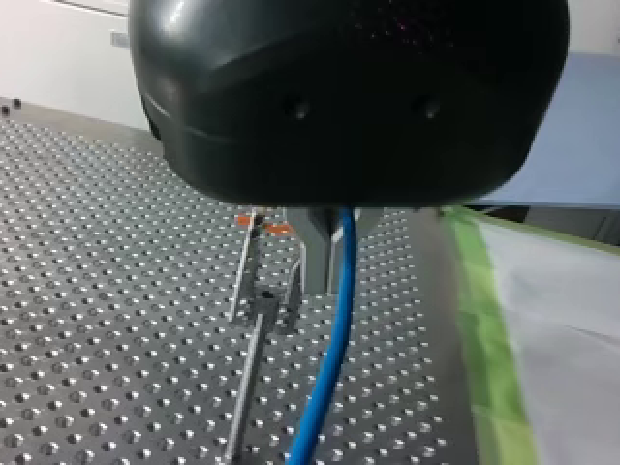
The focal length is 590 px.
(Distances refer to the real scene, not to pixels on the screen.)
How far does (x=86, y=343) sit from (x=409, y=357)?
23.9cm

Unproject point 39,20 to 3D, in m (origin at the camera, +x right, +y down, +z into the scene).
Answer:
(-0.507, -0.398, 1.100)

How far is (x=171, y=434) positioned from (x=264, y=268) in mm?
205

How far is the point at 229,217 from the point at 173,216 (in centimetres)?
5.6

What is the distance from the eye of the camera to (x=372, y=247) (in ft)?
1.972

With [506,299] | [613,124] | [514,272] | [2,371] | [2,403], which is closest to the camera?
[2,403]

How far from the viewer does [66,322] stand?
405 mm

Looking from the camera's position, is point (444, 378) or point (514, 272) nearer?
point (444, 378)

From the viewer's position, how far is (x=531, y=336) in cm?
52.8

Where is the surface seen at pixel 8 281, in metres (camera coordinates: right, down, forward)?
(-0.224, 0.037, 0.430)

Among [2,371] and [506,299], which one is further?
[506,299]

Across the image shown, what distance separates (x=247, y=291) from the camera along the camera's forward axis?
0.276 m

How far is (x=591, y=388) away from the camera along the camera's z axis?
0.487 metres

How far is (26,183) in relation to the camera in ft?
1.832

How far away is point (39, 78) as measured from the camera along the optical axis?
1153mm

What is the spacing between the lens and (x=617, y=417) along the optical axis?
1.522ft

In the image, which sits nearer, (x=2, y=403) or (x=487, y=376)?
(x=2, y=403)

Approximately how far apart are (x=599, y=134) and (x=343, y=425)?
2.186 ft

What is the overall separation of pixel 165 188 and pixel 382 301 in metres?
0.256

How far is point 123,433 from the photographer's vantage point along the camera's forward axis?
337mm

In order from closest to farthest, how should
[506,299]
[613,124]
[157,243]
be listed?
1. [157,243]
2. [506,299]
3. [613,124]

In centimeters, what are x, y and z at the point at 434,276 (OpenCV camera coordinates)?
(12.1, 4.3, 57.8)

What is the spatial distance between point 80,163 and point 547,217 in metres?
0.907
